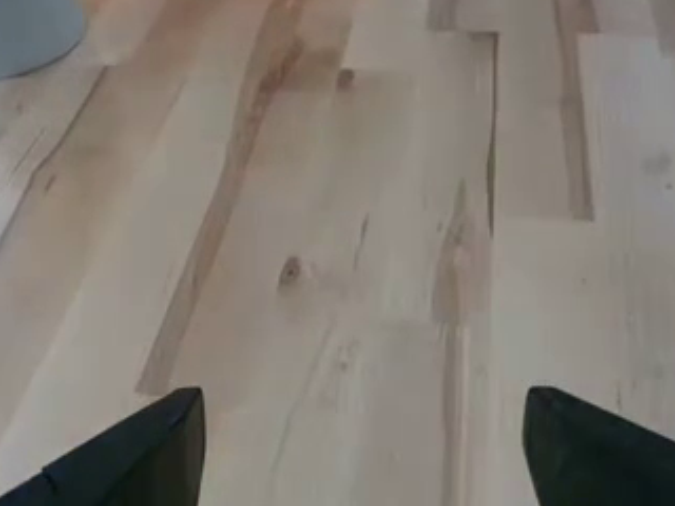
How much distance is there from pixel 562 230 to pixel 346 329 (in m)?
0.106

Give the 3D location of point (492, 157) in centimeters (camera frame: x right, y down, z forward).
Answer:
(7.4, -4.6, 33.7)

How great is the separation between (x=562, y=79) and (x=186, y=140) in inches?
8.01

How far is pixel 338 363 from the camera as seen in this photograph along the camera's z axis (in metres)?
0.261

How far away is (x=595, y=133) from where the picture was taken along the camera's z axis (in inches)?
13.57

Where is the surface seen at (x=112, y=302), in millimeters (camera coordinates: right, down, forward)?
(-97, 21, 288)

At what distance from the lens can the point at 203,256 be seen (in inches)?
11.97

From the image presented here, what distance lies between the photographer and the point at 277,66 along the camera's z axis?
405 millimetres

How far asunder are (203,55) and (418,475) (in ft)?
0.965

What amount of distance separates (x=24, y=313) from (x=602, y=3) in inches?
14.64

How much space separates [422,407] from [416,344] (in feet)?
0.092

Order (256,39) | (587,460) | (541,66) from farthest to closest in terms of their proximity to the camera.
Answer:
(256,39), (541,66), (587,460)

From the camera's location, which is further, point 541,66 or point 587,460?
point 541,66

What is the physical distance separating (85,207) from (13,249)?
0.129ft

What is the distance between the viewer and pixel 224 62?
412mm

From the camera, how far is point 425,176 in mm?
331

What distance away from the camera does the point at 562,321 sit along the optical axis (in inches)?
10.56

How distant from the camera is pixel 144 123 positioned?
375 millimetres

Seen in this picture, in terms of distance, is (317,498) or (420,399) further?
(420,399)

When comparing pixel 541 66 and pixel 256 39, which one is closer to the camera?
pixel 541 66

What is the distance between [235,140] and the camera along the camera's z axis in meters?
0.360

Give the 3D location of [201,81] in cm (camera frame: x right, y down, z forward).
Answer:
(-8.0, -9.9, 40.0)

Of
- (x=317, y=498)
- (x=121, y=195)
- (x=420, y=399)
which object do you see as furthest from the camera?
(x=121, y=195)
